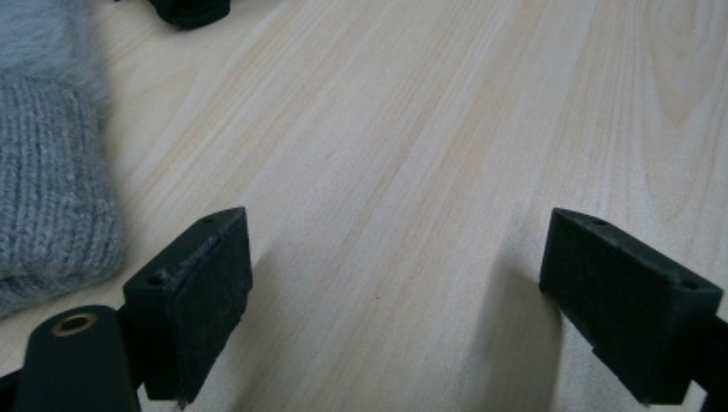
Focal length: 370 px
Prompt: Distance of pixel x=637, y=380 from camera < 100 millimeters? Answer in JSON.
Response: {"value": true}

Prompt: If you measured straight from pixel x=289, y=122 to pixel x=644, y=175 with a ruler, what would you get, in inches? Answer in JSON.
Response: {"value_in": 4.8}

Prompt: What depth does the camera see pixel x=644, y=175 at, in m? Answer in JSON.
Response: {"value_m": 0.124}

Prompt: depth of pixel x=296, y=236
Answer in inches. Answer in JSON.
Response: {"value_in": 4.4}

